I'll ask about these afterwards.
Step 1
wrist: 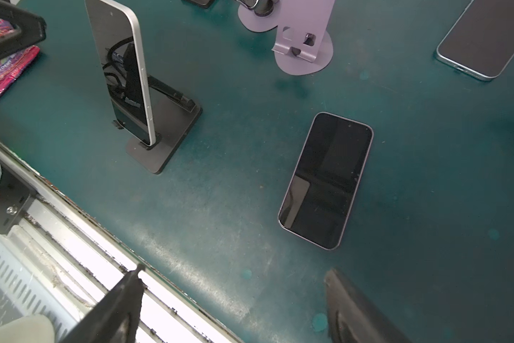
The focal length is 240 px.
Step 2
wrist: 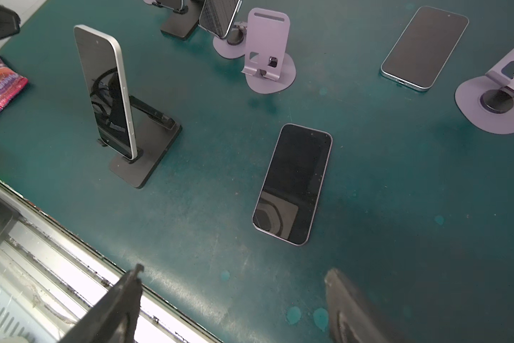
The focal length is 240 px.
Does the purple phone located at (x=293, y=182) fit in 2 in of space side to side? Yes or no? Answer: no
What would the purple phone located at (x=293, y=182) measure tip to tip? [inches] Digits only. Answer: 6
